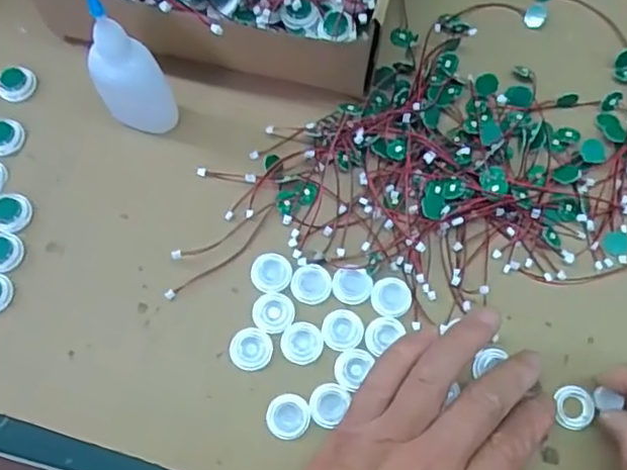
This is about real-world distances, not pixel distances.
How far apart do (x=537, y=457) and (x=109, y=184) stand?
287 mm

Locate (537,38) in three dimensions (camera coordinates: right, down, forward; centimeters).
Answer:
(15.0, -13.1, 41.5)

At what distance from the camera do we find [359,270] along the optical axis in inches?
13.99

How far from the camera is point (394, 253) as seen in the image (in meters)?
0.358

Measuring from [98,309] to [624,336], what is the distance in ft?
0.972

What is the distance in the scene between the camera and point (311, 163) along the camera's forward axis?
0.371m

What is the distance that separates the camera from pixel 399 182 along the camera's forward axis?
370 mm

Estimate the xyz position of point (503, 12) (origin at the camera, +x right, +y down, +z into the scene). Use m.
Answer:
(0.128, -0.150, 0.421)

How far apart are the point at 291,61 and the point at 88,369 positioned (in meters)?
0.211

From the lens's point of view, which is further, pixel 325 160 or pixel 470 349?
pixel 325 160

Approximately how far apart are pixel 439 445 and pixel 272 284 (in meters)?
0.129

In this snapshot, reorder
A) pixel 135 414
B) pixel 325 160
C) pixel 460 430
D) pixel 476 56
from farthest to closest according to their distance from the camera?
pixel 476 56, pixel 325 160, pixel 135 414, pixel 460 430

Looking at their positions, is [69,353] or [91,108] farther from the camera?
[91,108]

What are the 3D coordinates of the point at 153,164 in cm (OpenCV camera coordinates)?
(-9.5, -4.2, 38.1)

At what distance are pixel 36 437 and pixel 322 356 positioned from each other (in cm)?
15.6

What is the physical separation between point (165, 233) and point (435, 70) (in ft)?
0.639

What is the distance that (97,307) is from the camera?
0.350 metres

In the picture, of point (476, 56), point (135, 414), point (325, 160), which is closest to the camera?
point (135, 414)

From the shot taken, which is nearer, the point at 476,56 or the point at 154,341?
the point at 154,341

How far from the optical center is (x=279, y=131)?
38.2 cm

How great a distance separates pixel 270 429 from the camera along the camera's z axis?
32.9 centimetres

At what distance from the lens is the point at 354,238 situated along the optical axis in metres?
0.363

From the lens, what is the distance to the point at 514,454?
0.285m
